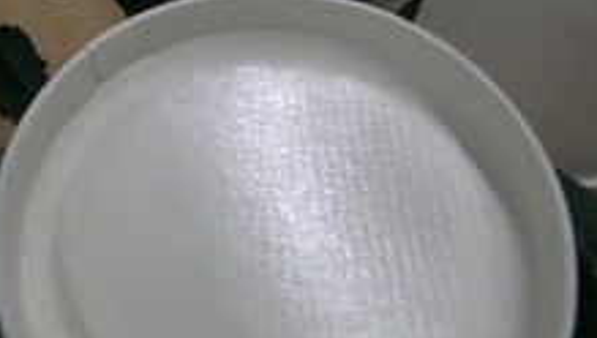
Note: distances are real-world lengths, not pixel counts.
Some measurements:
The distance of pixel (568, 200) from pixel (328, 14) is about 4 cm.
The real-world distance between pixel (347, 96) and pixel (243, 328) is approximately 4 cm.
Along the camera's viewing axis, pixel (568, 200) is 9 cm out.
Measured from the camera, pixel (290, 31) is 9 cm away.
Looking through the camera, pixel (243, 328) is about 7 cm away.
Relative to the camera, pixel (328, 14) sits at a depth of 9 cm.
